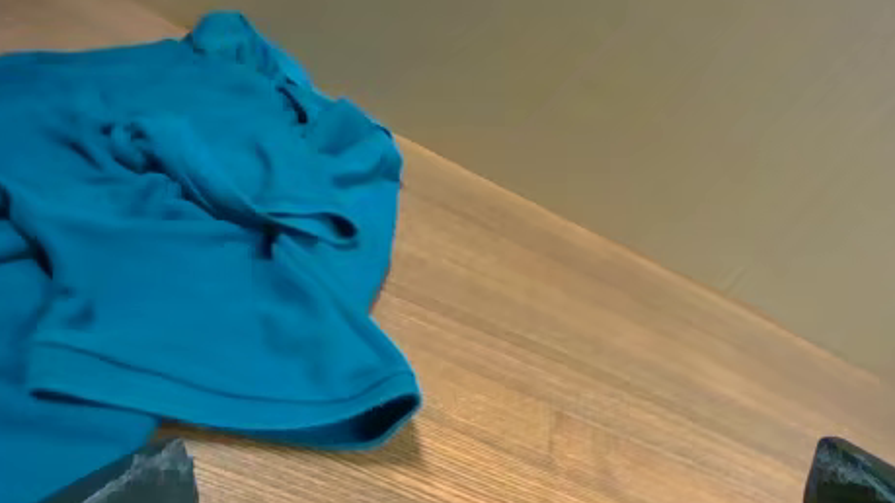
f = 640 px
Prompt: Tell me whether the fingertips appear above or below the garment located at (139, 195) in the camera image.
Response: The fingertips appear below the garment located at (139, 195) in the camera image.

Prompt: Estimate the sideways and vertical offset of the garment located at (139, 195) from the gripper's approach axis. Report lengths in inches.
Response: Go 7.7in left and 2.0in down.

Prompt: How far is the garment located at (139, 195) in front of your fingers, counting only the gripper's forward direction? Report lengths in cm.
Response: Around 24.0cm to go.

